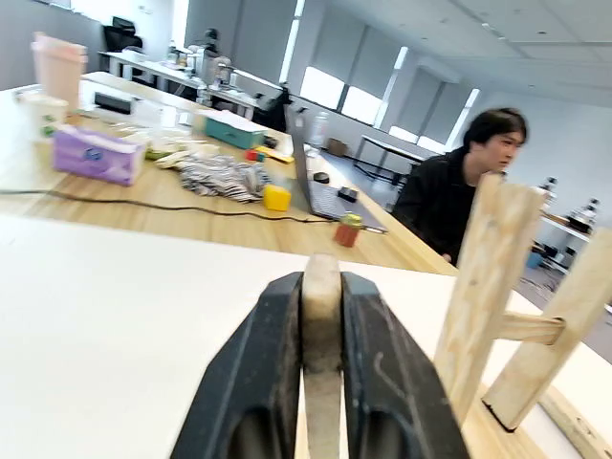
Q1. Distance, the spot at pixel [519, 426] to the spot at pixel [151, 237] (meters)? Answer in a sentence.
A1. The distance separating the spot at pixel [519, 426] and the spot at pixel [151, 237] is roughly 0.535 m.

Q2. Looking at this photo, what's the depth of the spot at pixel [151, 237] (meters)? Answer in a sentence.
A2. From the lens, the spot at pixel [151, 237] is about 0.420 m away.

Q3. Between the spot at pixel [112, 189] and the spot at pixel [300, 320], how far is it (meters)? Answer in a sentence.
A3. Taking depth into account, the spot at pixel [300, 320] and the spot at pixel [112, 189] are 0.595 m apart.

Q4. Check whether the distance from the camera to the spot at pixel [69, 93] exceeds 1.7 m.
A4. no

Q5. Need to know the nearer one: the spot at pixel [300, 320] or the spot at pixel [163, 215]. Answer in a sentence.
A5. For the spot at pixel [300, 320] versus the spot at pixel [163, 215], closer to the camera is the spot at pixel [300, 320].

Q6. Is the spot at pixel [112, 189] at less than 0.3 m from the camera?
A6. no

